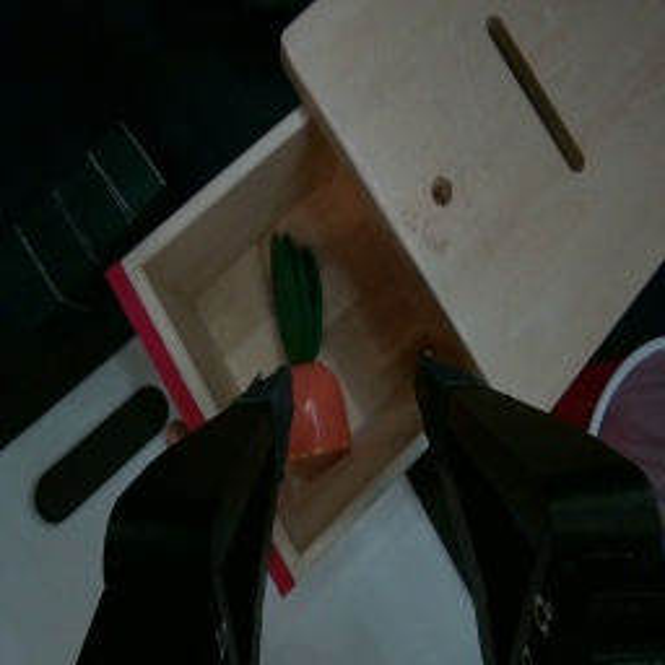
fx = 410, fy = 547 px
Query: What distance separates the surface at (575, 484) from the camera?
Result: Around 7.3 cm.
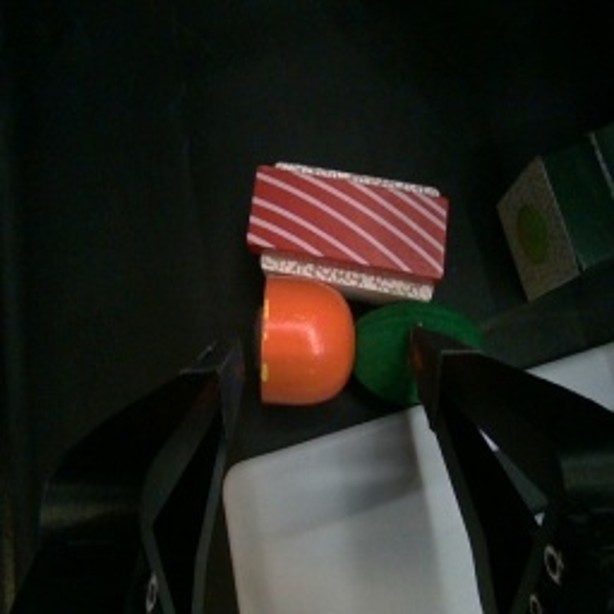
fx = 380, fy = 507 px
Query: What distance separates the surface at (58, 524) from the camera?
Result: Around 7.1 cm.
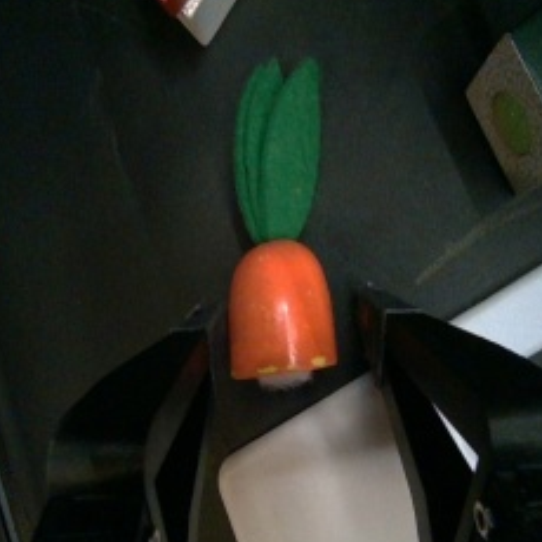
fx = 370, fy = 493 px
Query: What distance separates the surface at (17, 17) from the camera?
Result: Around 18.2 cm.
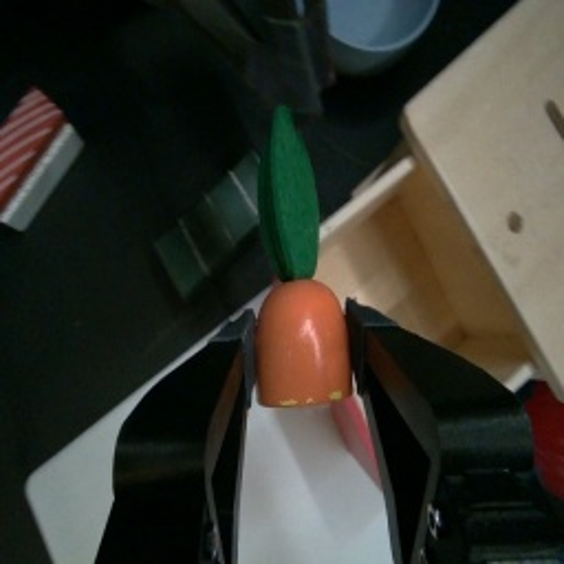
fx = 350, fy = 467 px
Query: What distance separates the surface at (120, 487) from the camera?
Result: Around 7.1 cm.
